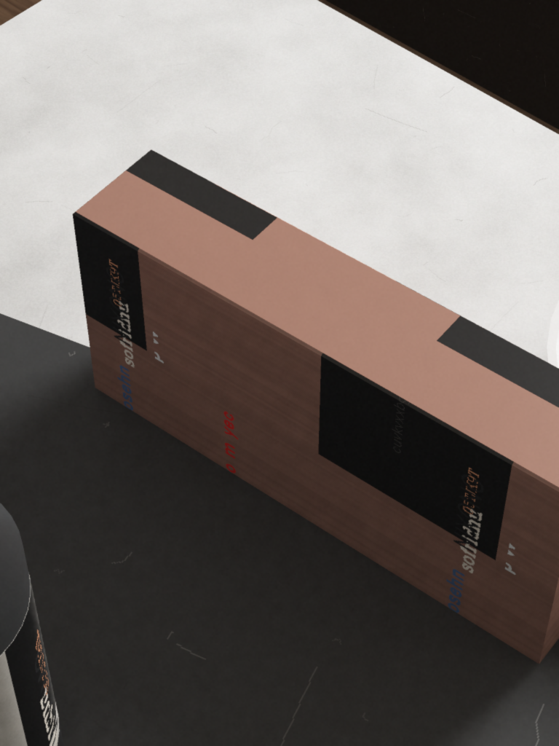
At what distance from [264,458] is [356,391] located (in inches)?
2.72

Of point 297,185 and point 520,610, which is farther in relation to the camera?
point 297,185

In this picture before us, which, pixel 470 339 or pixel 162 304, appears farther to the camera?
pixel 162 304

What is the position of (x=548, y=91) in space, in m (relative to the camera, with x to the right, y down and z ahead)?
(0.297, -0.311, 1.837)

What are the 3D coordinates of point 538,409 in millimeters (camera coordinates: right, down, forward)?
(74, 11, 476)

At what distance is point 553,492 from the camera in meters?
0.459

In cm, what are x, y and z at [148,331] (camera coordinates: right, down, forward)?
(-4.3, -1.4, 54.6)

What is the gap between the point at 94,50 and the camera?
720 millimetres

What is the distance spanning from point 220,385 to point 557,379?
0.373ft

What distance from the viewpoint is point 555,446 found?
1.533 ft

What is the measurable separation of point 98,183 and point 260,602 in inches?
8.21

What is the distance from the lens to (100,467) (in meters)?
0.572

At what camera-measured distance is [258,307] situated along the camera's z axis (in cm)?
50.2

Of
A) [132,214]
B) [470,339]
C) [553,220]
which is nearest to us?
[470,339]

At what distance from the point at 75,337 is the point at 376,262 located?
0.119 meters

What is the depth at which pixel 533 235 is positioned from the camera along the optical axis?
2.120 feet

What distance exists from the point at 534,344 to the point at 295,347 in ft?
0.471

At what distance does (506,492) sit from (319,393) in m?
0.066

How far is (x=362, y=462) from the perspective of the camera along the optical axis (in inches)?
20.18

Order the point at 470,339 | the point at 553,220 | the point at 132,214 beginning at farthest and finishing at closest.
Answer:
1. the point at 553,220
2. the point at 132,214
3. the point at 470,339

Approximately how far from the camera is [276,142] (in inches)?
26.83

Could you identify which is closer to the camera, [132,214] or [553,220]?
[132,214]

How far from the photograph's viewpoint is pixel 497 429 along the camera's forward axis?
0.471m
